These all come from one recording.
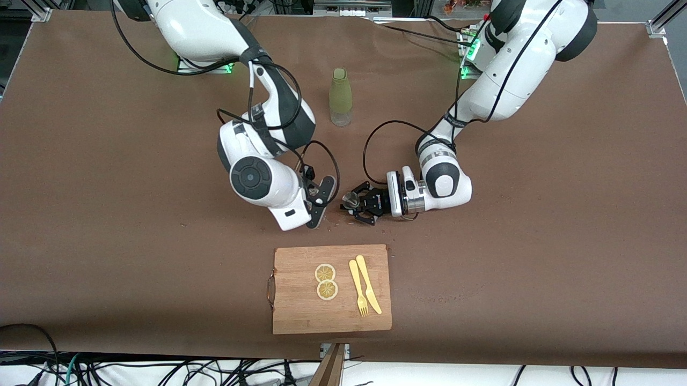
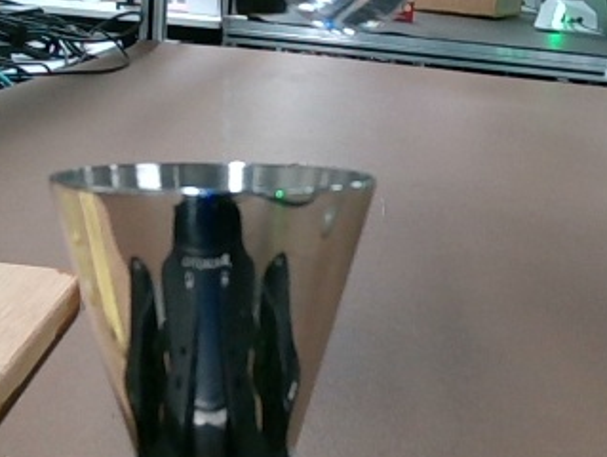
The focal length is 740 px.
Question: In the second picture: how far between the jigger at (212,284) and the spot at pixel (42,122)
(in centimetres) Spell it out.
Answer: Sixty-seven centimetres

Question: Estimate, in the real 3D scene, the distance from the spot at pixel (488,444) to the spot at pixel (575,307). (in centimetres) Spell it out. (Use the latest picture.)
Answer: Fifteen centimetres

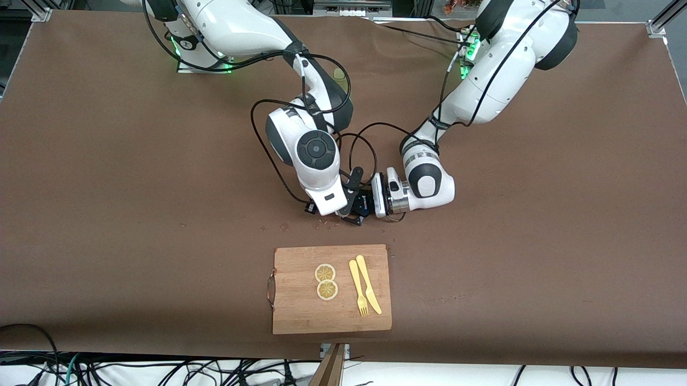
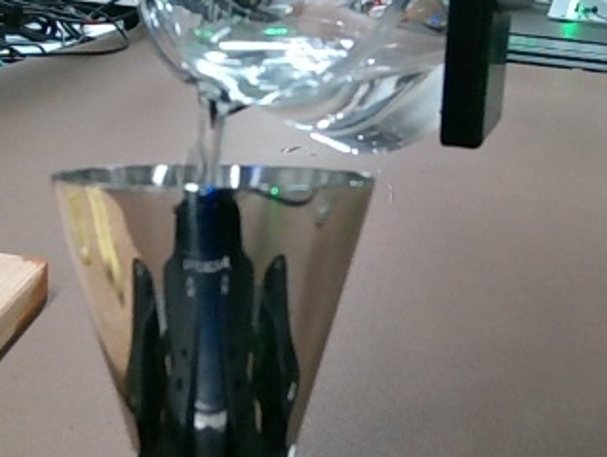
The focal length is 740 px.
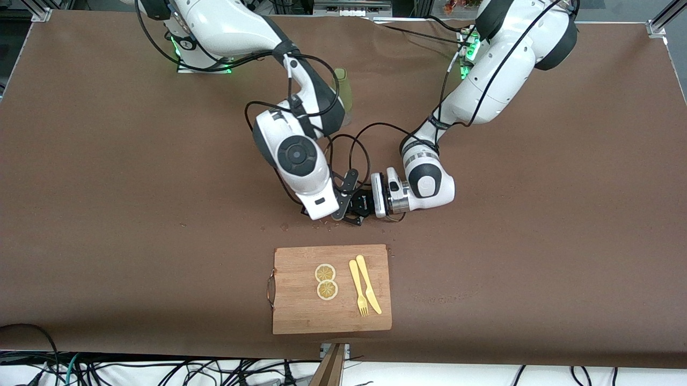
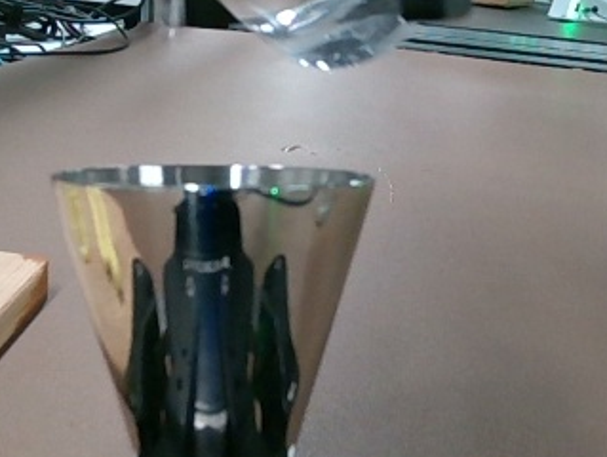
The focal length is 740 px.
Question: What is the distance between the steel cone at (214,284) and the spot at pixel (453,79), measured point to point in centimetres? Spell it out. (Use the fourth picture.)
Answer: Nine centimetres

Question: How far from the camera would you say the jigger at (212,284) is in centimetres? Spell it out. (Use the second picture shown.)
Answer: Nine centimetres

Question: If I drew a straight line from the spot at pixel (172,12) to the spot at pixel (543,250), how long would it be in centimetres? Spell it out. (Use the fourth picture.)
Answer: Thirty-four centimetres

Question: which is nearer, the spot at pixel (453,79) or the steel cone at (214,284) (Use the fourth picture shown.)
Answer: The steel cone at (214,284)

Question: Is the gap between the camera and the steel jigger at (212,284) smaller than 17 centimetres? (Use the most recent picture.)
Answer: Yes

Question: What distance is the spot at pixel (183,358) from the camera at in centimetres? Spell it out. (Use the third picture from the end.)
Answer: Ten centimetres

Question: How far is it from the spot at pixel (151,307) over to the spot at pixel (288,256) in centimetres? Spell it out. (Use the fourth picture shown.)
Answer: Two centimetres

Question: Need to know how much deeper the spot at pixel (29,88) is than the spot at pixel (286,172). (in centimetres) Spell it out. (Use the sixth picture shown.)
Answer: Sixty-two centimetres

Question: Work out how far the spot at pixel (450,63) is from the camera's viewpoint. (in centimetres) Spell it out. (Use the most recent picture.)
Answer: One hundred seventeen centimetres

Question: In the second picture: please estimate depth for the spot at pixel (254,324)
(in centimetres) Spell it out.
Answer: Ten centimetres

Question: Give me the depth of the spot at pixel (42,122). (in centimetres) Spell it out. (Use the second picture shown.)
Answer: Seventy-one centimetres

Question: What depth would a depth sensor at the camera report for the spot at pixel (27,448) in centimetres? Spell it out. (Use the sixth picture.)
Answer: Twenty-three centimetres

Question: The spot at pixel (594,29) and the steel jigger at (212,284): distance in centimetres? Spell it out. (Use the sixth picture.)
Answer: Two hundred twenty-nine centimetres

